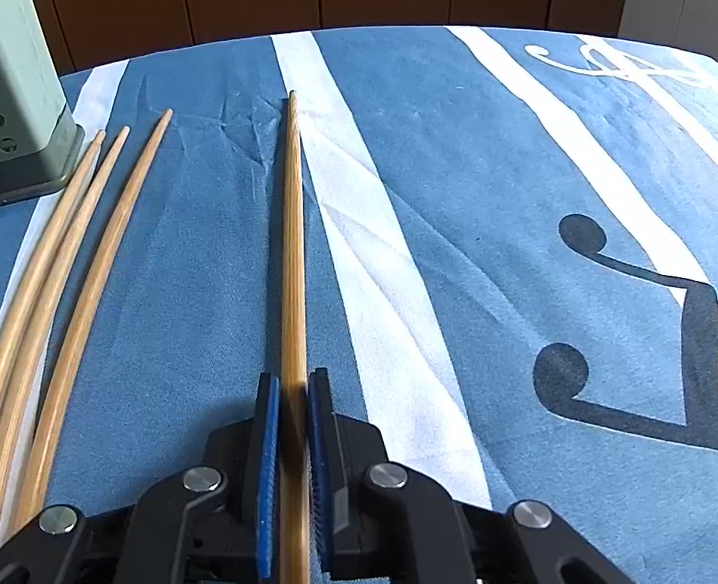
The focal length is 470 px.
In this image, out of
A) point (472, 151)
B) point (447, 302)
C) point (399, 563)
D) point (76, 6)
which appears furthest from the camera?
point (76, 6)

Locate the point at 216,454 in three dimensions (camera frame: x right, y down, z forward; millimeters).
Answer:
(-29, 34, 89)

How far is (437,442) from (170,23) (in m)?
1.373

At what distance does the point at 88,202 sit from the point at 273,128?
9.6cm

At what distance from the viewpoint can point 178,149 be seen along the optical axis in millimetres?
206

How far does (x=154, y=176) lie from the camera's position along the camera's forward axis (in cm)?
19.3

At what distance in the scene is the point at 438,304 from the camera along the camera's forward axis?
0.510 ft

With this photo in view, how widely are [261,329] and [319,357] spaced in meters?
0.021

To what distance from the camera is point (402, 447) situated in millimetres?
125

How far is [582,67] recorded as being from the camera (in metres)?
0.292

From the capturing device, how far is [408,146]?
21.1cm

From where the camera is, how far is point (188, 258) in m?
0.164

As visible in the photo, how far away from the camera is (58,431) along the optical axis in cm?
11.8

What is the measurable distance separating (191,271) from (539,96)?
0.737ft

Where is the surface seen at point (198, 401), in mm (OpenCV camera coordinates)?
(-47, 33, 130)

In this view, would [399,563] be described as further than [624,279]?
No

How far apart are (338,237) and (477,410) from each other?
0.080 m

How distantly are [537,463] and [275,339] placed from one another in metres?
0.088

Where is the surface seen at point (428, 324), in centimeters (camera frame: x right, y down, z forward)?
(2.3, 1.1, 15.1)

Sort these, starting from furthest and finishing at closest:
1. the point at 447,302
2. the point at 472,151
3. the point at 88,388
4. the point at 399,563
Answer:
the point at 472,151
the point at 447,302
the point at 88,388
the point at 399,563

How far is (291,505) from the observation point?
111 millimetres

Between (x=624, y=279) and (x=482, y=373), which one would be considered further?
(x=624, y=279)
